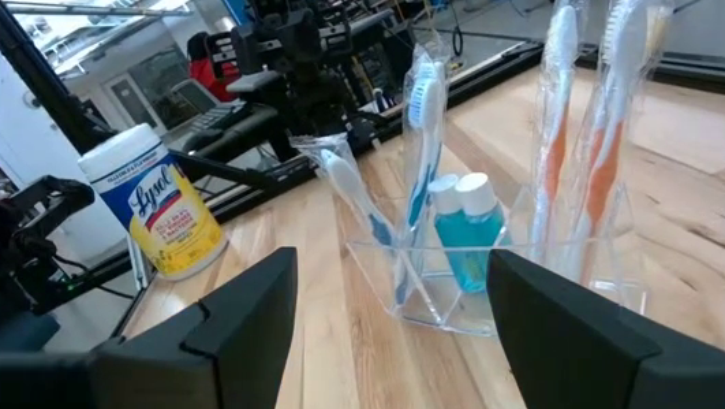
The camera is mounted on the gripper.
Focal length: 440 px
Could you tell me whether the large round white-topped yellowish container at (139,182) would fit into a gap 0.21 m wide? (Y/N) Y
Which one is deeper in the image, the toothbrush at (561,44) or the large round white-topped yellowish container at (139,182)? the large round white-topped yellowish container
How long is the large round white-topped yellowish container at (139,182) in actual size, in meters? 0.212 m
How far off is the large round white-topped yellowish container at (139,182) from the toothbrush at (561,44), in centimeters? 52.2 cm
